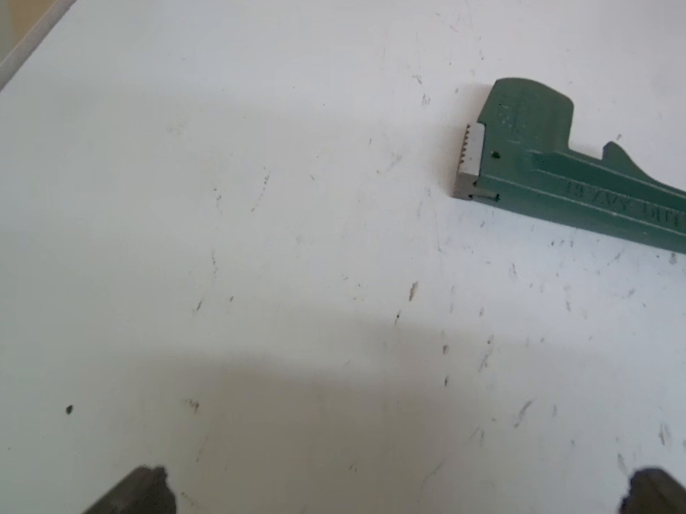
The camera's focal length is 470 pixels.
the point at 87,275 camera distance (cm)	19.2
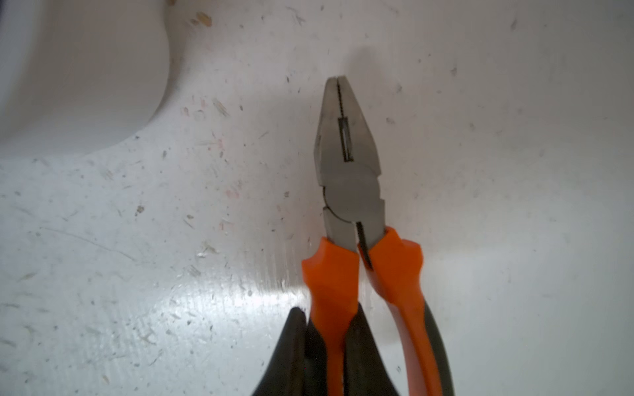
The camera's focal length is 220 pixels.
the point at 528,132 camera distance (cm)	13.3
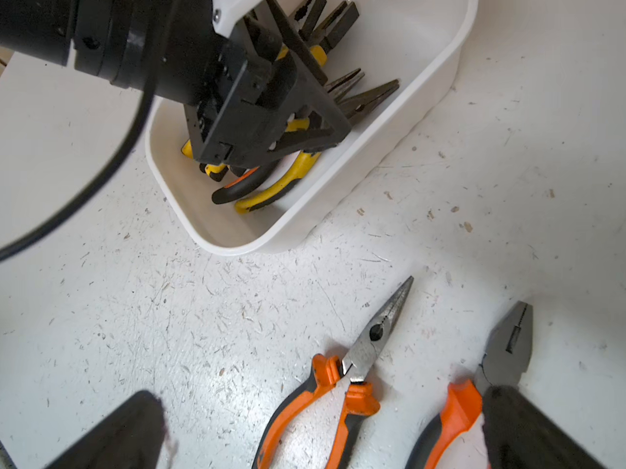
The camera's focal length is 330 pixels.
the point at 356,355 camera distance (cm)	22.1
